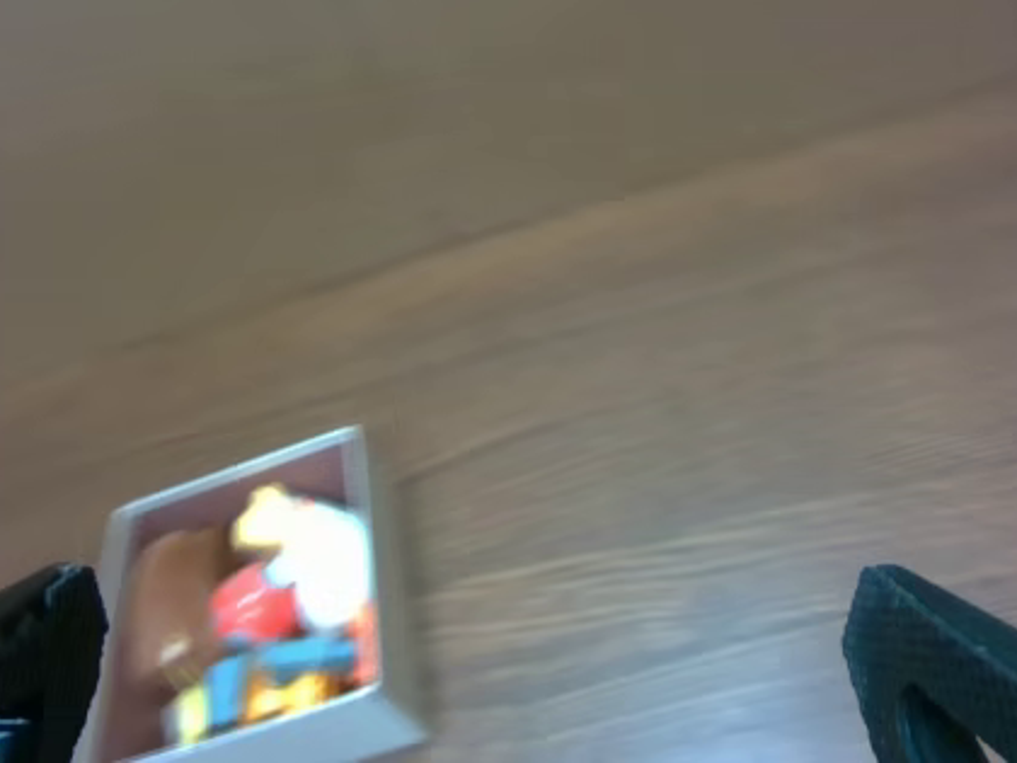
- Camera distance of the brown toy at (182, 565)?
Options: 0.545 metres | 0.136 metres | 1.090 metres | 0.273 metres
- 0.545 metres
- How far does the brown toy at (182, 565) extend at its longest?
Options: 0.023 metres | 0.049 metres | 0.104 metres
- 0.104 metres
